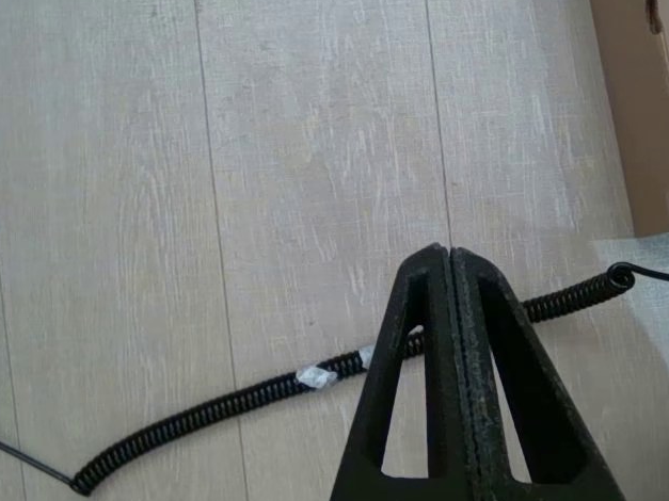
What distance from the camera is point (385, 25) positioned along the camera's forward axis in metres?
0.638

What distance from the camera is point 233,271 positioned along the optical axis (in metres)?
0.637

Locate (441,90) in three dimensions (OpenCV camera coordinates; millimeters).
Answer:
(96, -144, 630)

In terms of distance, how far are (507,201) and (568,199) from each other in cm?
5.5

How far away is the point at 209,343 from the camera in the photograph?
2.081 ft

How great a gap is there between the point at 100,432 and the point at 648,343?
0.502m

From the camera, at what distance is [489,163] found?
62.3cm

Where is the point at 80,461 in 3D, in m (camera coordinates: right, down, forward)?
(-0.231, 0.193, 0.638)

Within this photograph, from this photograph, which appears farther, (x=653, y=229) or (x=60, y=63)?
(x=60, y=63)

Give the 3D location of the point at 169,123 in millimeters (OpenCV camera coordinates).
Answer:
(-148, -114, 649)

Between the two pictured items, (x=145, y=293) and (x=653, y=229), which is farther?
(x=145, y=293)

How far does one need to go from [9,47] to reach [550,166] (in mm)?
500

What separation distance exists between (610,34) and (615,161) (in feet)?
0.354

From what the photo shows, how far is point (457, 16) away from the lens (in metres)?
0.633

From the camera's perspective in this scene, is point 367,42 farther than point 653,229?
Yes

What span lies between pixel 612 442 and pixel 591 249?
174 millimetres

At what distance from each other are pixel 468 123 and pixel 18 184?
411 millimetres

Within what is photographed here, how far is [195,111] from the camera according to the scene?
2.124ft

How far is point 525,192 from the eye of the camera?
61.8 cm

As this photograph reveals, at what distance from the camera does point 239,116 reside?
64.4cm

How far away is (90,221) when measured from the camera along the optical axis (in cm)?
65.0
